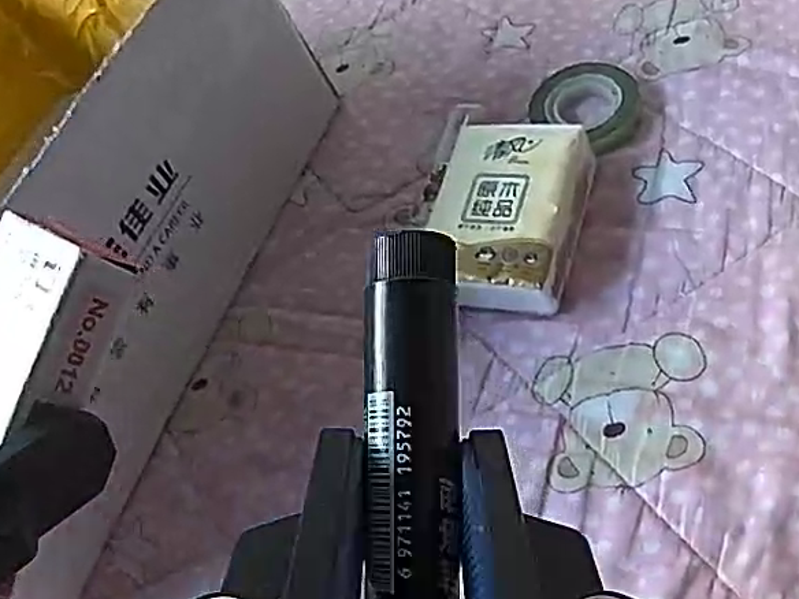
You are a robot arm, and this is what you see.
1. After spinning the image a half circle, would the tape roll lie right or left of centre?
Left.
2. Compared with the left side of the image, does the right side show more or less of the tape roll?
More.
